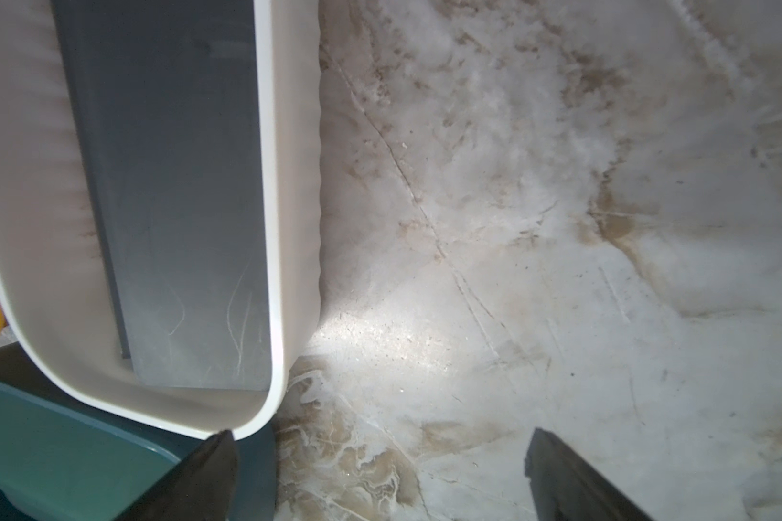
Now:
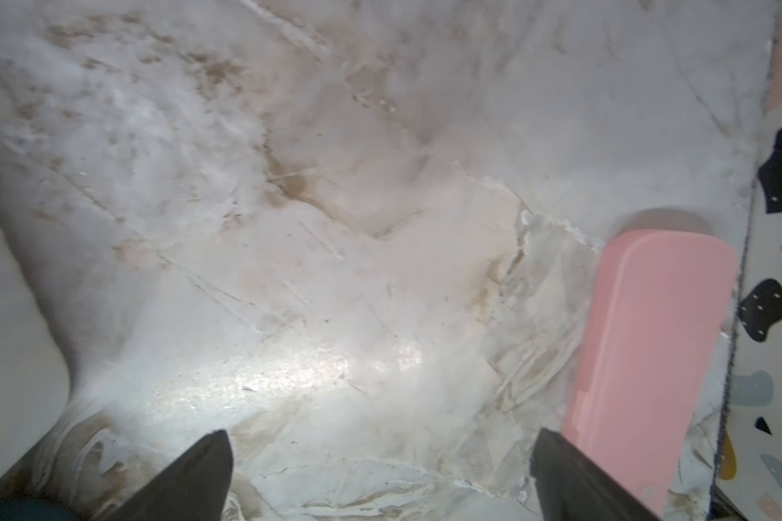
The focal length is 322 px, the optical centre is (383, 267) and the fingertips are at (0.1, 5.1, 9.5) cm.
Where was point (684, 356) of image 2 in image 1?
out of view
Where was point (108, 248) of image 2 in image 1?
[394, 222]
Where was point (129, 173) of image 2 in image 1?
[447, 158]
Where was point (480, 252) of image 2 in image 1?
out of view
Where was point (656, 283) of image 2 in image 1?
out of view
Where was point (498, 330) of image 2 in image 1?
[781, 476]
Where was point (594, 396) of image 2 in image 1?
out of view
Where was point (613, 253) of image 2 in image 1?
out of view
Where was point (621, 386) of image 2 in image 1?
out of view
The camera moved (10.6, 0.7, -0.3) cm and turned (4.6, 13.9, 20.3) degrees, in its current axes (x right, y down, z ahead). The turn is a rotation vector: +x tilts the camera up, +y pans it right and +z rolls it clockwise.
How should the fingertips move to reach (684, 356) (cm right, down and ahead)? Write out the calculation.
Match in image 1: out of view, so can't triangulate
Depth by eye ≈ 19.8 cm
Right of the camera ≈ 18.5 cm
Down from the camera ≈ 5.1 cm
Offset = (right, down, depth) - fingertips = (18.5, 5.1, 19.8) - (0.1, 5.1, 9.5) = (18.4, 0.0, 10.3) cm
Between the fingers? no
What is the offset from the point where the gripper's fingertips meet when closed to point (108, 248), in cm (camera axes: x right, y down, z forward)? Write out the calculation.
Match in image 1: (394, 222)
Lens distortion: small
Without the rotation = (394, 222) rotated by (-4.6, -13.9, -20.3) degrees = (305, 260)
Parallax in x = 305 - 108 = 197 px
Pixels from centre = 305 - 383 = -78 px
Depth = (focal length · move right - pixels from centre · move ahead) / parallax = (322 · 10.6 - (-78) · (-0.3)) / 197 = (3413.2 - 23.4) / 197 = 3389.8 / 197 = 17.2 cm
Right of the camera ≈ -14.8 cm
Down from the camera ≈ -0.9 cm
Offset = (right, down, depth) - fingertips = (-14.8, -0.9, 17.2) - (0.1, 5.1, 9.5) = (-14.9, -6.0, 7.7) cm
Between the fingers? no
